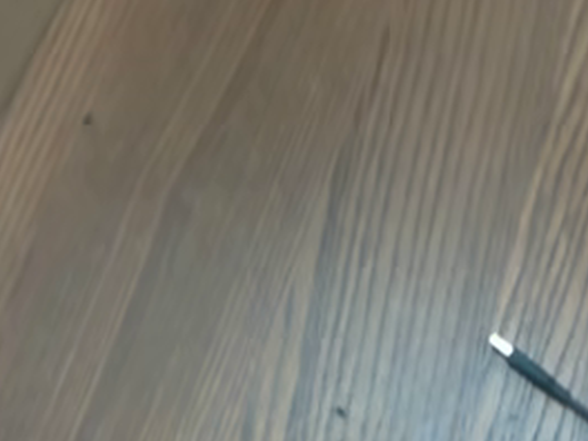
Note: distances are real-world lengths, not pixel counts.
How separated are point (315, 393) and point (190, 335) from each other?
8.6cm

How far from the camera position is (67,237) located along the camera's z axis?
492mm

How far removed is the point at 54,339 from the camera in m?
0.46

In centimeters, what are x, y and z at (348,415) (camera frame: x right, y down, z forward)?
(3.0, 10.6, 38.9)

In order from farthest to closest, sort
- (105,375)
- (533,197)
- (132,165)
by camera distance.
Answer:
1. (132,165)
2. (105,375)
3. (533,197)

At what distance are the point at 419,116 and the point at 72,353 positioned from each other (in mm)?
257

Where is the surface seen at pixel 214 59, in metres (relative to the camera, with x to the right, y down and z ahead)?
(-0.053, -0.112, 0.521)

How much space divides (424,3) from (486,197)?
15.4 cm

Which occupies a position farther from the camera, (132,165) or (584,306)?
(132,165)

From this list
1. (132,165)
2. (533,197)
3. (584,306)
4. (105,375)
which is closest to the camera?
(584,306)

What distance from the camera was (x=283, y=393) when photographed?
406mm

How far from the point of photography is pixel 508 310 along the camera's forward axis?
38.7cm

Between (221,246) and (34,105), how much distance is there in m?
0.19

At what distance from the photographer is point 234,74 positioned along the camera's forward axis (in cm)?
51.0

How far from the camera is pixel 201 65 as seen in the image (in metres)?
0.52

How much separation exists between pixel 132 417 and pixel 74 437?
3.6cm

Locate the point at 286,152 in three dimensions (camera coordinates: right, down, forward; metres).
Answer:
(-0.004, -0.043, 0.472)

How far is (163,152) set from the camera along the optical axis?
0.50 m

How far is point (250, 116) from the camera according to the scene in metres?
0.49

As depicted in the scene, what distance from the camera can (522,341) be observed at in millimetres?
378

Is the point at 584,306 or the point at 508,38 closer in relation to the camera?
the point at 584,306

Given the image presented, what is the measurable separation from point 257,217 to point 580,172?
0.20 meters
